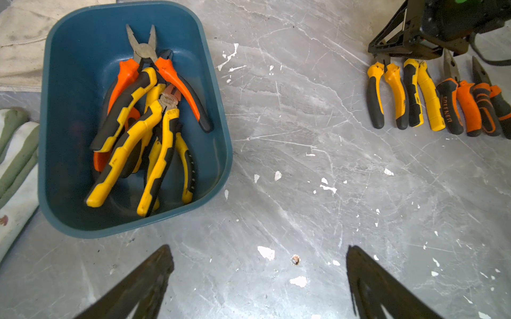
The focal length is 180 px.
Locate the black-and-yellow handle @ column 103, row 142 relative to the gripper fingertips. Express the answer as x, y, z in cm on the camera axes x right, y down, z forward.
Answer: (-14.9, -6.1, 7.8)
